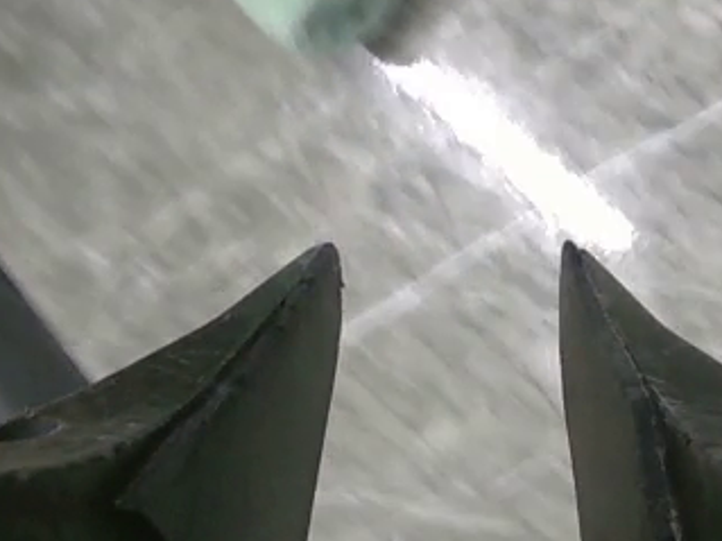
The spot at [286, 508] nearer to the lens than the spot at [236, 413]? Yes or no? No.
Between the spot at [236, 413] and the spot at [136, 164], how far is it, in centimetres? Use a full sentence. The spot at [236, 413] lies at a distance from the spot at [136, 164] of about 33.9 cm.
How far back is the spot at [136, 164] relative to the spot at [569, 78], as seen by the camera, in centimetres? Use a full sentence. The spot at [136, 164] sits deeper in the scene than the spot at [569, 78], by 12.5 cm.
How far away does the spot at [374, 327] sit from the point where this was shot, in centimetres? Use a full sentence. The distance from the camera to the spot at [374, 327] is 34.9 cm.
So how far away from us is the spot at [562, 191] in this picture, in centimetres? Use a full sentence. The range from the camera to the spot at [562, 191] is 29.7 cm.
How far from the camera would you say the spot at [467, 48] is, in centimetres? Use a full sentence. The spot at [467, 48] is at a depth of 31.0 cm.
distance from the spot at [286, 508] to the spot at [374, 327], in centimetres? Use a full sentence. The distance separating the spot at [286, 508] and the spot at [374, 327] is roughly 23.3 cm.
